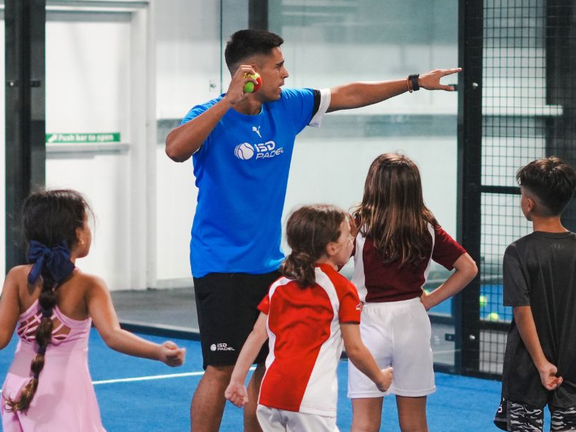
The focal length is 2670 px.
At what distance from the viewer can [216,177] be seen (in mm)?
9395

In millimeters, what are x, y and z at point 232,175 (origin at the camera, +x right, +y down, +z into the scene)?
(-196, -142, 9416)

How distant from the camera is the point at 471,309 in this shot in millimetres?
15381

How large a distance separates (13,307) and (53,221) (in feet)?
0.88

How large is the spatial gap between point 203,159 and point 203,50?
33.6 ft

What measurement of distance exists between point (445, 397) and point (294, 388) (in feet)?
20.1

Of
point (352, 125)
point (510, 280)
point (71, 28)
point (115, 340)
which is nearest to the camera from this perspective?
point (115, 340)

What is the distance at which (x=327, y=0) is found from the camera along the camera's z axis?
17177 mm

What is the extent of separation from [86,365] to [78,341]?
0.12 meters

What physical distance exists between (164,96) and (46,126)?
0.96 meters

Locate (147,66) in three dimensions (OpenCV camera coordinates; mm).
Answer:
(-1121, -1190, 21324)

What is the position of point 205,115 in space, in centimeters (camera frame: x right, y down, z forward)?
(-28, -34, 893)

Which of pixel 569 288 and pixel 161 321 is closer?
pixel 569 288

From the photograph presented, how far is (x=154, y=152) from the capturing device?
21084mm

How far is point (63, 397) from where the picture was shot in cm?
746

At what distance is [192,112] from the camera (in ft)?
31.4

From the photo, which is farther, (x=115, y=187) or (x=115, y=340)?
(x=115, y=187)

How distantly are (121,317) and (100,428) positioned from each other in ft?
40.1

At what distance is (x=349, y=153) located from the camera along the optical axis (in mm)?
17183

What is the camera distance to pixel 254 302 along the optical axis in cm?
958

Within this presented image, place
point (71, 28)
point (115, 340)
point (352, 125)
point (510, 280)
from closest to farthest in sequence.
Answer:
point (115, 340)
point (510, 280)
point (352, 125)
point (71, 28)

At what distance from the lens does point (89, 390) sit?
761 centimetres

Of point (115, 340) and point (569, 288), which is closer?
point (115, 340)
